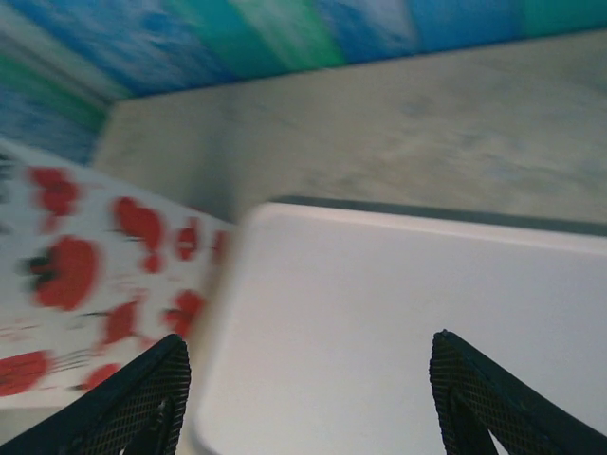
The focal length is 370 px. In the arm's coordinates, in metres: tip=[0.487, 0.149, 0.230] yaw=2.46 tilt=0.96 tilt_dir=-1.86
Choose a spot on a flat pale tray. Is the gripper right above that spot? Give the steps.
Flat pale tray: at (398, 313)
Going straight down, the gripper lands at: (456, 364)
Gap right in the picture: about -0.041 m
Gap up in the picture: about 0.041 m
Picture right, in the arm's axes = (cos(yaw), sin(yaw)) = (cos(2.46), sin(2.46)) = (-0.777, 0.630)
Picture up, in the arm's axes = (-sin(yaw), cos(yaw)) = (-0.630, -0.777)
Move = gap right * picture right + gap up * picture up = -0.041 * (-0.777, 0.630) + 0.041 * (-0.630, -0.777) = (0.006, -0.058) m
Target = tip + move = (0.487, 0.149) + (0.006, -0.058) = (0.493, 0.091) m
Distance to move = sqrt(0.006^2 + (-0.058)^2) = 0.058 m
Lined up (within 0.02 m)? 0.058 >= 0.02, so no
